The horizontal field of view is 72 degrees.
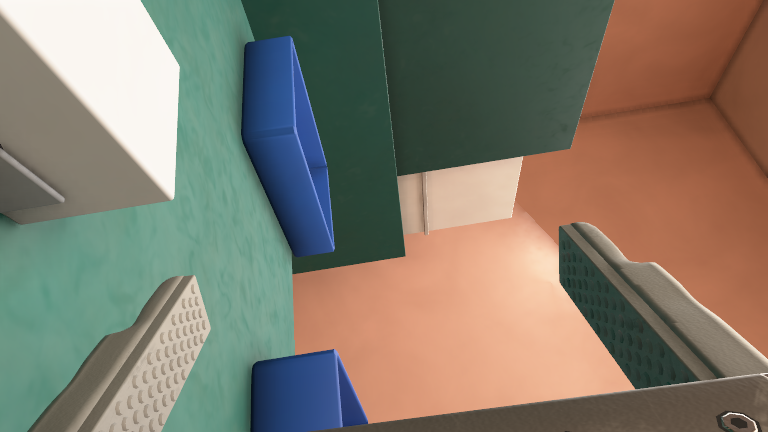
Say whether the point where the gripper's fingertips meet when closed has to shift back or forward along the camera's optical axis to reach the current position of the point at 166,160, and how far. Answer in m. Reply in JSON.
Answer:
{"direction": "forward", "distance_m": 0.067}

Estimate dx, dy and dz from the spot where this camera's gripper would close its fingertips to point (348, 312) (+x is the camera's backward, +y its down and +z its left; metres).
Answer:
(-1.900, 0.360, 0.138)

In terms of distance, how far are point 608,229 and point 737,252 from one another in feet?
1.575

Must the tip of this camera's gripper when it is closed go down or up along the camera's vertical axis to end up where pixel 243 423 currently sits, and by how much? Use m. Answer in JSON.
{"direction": "down", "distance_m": 0.176}

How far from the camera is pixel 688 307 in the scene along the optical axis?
0.363 ft

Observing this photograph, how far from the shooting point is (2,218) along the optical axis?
224 millimetres

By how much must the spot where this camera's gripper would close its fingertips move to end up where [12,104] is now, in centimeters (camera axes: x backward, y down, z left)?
(-0.5, -5.5, 11.7)

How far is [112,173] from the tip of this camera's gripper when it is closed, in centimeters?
12.1

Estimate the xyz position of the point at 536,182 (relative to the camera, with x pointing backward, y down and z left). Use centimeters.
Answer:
(-234.3, -15.0, -68.1)

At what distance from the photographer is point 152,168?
214 mm

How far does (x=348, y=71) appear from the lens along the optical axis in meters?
1.013

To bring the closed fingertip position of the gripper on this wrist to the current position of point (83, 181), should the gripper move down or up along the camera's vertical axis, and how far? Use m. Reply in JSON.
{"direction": "up", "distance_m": 0.033}

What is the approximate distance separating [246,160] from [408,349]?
4.700ft

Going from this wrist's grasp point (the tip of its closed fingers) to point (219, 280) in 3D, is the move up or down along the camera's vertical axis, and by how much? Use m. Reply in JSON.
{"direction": "down", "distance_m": 0.041}

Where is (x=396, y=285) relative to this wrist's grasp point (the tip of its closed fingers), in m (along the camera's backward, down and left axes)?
(-1.949, 0.260, -0.052)

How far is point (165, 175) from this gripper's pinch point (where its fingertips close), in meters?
0.119

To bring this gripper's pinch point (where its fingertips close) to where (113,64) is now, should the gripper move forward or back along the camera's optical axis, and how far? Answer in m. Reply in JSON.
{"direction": "forward", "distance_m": 0.032}

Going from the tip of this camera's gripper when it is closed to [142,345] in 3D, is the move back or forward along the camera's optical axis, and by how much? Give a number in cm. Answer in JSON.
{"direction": "back", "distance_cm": 3.7}

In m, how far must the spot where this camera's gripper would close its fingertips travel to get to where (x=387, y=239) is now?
1.353

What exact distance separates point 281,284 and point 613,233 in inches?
69.96
